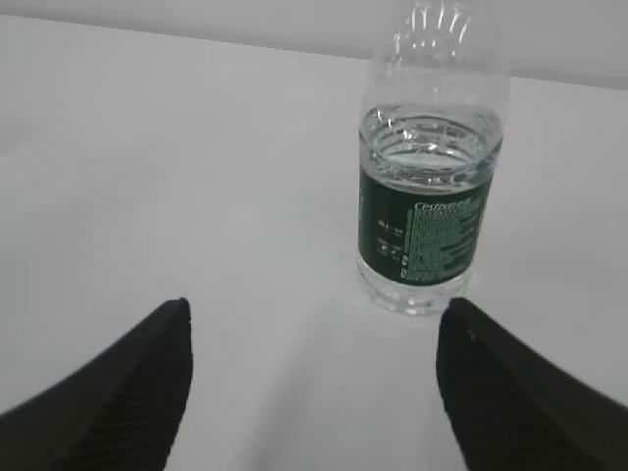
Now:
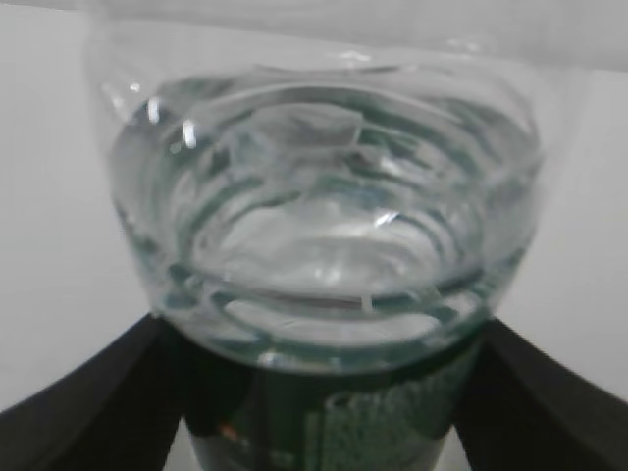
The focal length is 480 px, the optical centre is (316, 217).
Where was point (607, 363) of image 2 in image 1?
[566, 256]
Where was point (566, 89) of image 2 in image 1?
[588, 102]
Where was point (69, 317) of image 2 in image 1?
[277, 220]
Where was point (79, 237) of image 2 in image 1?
[273, 185]
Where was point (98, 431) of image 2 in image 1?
on the gripper
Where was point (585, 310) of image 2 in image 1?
[561, 232]
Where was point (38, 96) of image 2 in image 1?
[229, 104]
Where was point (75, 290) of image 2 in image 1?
[277, 209]
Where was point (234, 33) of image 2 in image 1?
[346, 59]
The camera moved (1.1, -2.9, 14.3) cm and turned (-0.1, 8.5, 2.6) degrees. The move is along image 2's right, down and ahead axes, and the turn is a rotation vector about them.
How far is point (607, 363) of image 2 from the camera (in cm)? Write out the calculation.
Match in image 1: (566, 256)
Lens distortion: small
Without the rotation = (566, 256) rotated by (0.1, -8.5, -2.6) degrees = (483, 244)
Parallax in x = 483 - 607 = -124 px
Pixels from centre = 483 - 316 = 167 px
Depth = (focal length · move right - pixels from centre · move ahead) / parallax = (480 · 1.1 - 167 · 14.3) / (-124) = (528 - 2388.1) / (-124) = -1860.1 / (-124) = 15.0 cm
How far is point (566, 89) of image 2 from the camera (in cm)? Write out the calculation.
Match in image 1: (588, 102)
Lens distortion: small
Without the rotation = (588, 102) rotated by (0.1, -8.5, -2.6) degrees = (496, 99)
Parallax in x = 496 - 566 = -70 px
Pixels from centre = 496 - 316 = 180 px
Depth = (focal length · move right - pixels from centre · move ahead) / parallax = (480 · 1.1 - 180 · 14.3) / (-70) = (528 - 2574) / (-70) = -2046 / (-70) = 29.2 cm
